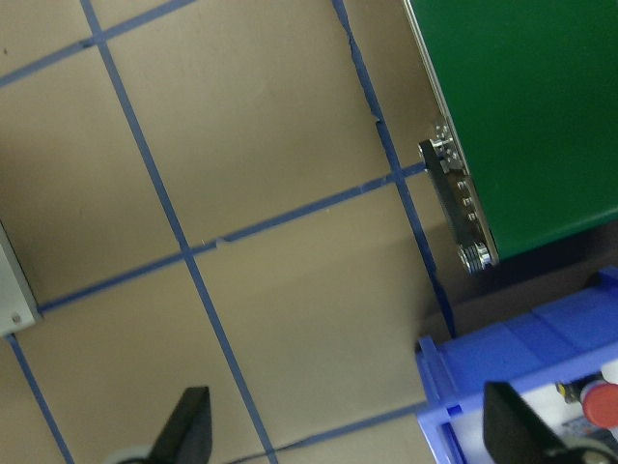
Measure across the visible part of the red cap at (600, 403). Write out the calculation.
True size ~ 3.5 cm
Endpoints: (600, 384), (600, 426)
Apparent size = 426 - 384 = 42 px
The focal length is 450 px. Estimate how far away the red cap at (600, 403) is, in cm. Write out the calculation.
Depth = focal length * true size / apparent size = 450 * 3.5 / 42 = 37.5 cm
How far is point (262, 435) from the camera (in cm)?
50.9
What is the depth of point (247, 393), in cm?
50.4
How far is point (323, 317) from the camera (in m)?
0.482
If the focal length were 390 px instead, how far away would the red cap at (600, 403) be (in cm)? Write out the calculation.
Depth = focal length * true size / apparent size = 390 * 3.5 / 42 = 32.5 cm
